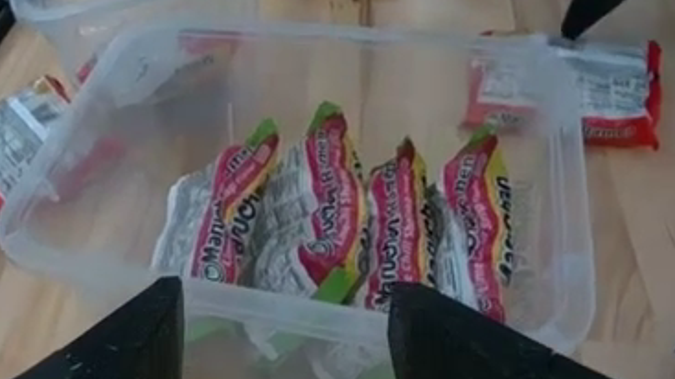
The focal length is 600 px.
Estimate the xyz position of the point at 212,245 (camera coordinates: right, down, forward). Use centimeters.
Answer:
(-6.5, 2.9, 30.0)

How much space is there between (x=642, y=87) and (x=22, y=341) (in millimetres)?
493

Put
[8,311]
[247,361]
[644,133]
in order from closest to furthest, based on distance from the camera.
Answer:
[247,361]
[8,311]
[644,133]

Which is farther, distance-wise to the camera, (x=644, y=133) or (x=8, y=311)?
(x=644, y=133)

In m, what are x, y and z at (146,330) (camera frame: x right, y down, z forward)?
(-0.026, 0.019, 0.078)

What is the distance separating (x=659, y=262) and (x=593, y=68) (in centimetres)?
17.4

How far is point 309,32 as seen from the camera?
0.349m

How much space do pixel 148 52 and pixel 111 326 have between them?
0.315 meters

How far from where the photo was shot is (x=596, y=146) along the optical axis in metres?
0.494

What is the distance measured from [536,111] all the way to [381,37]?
0.302ft

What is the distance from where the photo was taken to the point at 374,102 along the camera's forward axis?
37.2 centimetres

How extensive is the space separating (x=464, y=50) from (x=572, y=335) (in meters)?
0.177

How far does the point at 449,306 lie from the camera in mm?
96

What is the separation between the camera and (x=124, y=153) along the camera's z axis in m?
0.370

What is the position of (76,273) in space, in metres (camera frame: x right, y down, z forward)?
(-0.110, 0.035, 0.236)

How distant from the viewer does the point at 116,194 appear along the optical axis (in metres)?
0.366

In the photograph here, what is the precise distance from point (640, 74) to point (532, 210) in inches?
10.26

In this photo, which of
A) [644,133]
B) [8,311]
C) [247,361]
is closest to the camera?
[247,361]

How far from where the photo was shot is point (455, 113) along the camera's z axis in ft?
1.207

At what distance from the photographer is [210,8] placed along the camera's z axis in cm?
42.9

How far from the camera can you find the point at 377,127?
383 mm

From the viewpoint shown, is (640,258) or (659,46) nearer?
(640,258)
